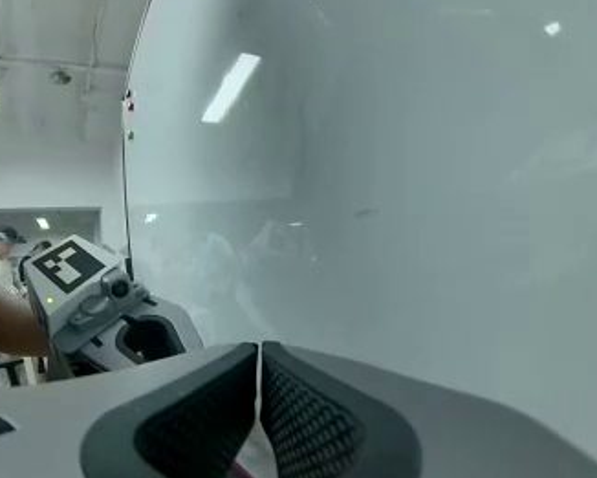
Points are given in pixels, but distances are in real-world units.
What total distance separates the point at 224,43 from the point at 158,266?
0.40 metres

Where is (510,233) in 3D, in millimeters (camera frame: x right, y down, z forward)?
(68, -1, 79)

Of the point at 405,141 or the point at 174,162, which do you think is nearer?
the point at 405,141

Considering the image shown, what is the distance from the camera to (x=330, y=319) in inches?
5.77

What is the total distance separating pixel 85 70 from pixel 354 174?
9.703ft

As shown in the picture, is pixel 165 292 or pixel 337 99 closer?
pixel 337 99

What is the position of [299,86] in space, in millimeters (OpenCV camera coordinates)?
(2, -84, 140)

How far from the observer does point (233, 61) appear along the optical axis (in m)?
0.19

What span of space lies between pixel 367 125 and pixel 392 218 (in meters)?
0.04

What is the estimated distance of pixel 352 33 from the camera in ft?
0.35

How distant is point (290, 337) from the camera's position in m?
0.18

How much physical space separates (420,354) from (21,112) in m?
3.70

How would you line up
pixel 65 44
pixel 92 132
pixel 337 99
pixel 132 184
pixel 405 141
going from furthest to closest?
pixel 92 132, pixel 65 44, pixel 132 184, pixel 337 99, pixel 405 141

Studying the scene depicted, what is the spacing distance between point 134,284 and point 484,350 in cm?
27.7

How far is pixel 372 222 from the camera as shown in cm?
11.9

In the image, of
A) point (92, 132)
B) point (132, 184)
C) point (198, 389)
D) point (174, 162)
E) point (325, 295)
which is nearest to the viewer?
point (198, 389)

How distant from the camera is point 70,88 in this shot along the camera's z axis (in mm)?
1928

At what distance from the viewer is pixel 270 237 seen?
180mm

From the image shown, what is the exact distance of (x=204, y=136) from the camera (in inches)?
9.71

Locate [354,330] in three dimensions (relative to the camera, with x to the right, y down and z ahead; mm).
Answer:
(28, 45, 135)

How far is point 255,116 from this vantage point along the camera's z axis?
17.6cm

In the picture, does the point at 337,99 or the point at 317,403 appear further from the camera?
the point at 337,99

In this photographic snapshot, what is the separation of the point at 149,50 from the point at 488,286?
0.66 m
